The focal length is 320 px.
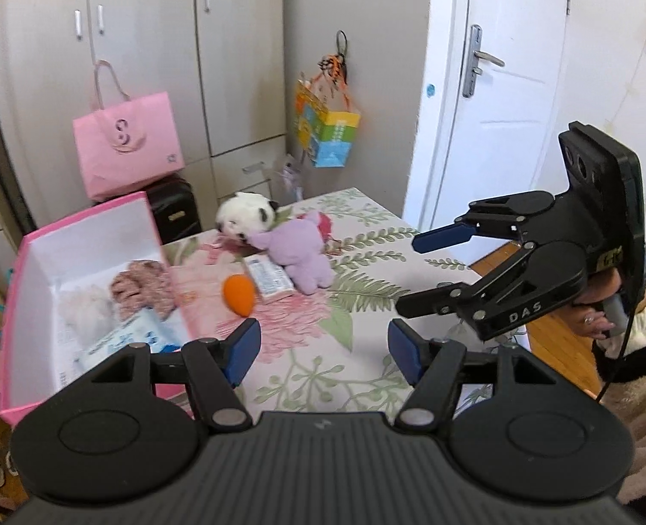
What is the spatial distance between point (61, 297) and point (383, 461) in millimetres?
509

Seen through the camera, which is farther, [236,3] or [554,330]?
[554,330]

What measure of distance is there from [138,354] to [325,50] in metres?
1.074

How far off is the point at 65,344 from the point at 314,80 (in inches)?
37.29

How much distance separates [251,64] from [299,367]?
42.24 inches

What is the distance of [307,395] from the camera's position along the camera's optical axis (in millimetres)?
302

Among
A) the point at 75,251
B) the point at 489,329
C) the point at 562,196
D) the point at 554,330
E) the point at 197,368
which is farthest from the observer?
the point at 554,330

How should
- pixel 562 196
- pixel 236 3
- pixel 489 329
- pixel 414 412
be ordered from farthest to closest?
pixel 236 3 → pixel 562 196 → pixel 489 329 → pixel 414 412

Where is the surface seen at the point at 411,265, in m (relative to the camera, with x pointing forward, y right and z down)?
(0.455, 0.129, 0.004)

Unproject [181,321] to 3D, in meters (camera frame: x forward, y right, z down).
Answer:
(0.353, -0.170, 0.072)

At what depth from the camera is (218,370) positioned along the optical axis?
0.082 m

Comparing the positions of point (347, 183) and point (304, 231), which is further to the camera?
point (347, 183)

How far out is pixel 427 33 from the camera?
579 mm

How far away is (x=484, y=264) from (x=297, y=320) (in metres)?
1.384

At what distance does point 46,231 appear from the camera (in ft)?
1.040

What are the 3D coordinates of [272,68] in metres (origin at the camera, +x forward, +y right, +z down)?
(1.041, -0.190, -0.732)

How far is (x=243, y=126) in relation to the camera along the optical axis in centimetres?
111.0

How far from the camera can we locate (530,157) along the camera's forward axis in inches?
45.49

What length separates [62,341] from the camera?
0.306 m

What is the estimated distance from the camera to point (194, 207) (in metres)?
0.906

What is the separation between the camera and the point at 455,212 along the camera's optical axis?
41.94 inches

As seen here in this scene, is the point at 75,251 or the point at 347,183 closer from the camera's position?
the point at 75,251
